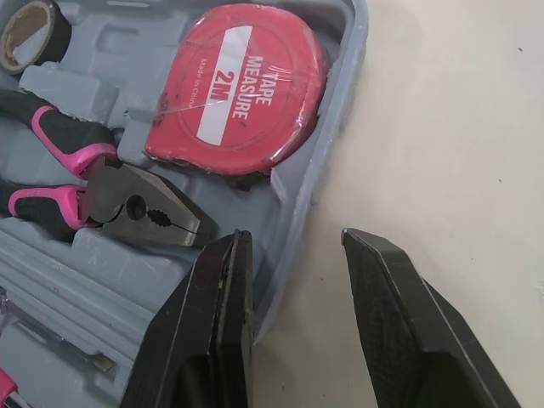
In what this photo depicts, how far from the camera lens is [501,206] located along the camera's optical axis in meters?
0.10

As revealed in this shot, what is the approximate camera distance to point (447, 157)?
0.11 m

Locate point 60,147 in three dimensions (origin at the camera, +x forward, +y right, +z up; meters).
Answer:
(0.134, -0.084, 0.024)

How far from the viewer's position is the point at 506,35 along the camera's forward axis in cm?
11.0

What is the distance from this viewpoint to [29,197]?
137 millimetres

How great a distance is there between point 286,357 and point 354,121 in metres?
0.09

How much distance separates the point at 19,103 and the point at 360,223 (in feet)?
0.52

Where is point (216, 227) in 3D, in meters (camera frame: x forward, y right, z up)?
(0.118, -0.019, -0.007)

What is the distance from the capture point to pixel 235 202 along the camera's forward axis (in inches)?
4.71

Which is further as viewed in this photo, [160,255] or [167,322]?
[160,255]

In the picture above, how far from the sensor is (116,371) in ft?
0.39

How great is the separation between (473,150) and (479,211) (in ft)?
0.07

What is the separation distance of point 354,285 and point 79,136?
11.8cm

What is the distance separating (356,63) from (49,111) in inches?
5.01

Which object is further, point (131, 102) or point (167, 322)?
point (131, 102)

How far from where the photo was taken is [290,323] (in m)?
0.11

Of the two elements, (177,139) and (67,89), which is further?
(67,89)

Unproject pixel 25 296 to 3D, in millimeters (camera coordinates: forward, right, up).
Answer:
(134, -98, -36)

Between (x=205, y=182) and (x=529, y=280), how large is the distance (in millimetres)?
109

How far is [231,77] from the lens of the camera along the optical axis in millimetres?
110

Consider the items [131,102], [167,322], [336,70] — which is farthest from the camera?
[131,102]

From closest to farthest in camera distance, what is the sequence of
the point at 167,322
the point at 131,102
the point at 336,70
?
the point at 167,322, the point at 336,70, the point at 131,102

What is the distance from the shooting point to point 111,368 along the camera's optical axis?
119 mm
